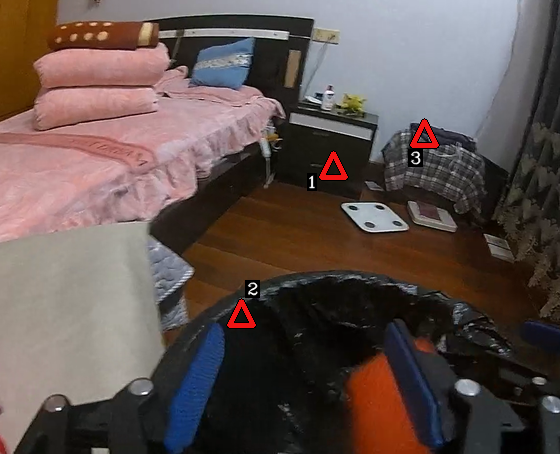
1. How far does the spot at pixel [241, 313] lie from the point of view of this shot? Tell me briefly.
29 centimetres.
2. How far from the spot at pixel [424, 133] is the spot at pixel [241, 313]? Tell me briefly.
Best guess: 170 centimetres.
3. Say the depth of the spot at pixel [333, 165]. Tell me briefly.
Approximately 174 centimetres.
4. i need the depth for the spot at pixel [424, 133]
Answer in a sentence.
Its depth is about 162 centimetres.
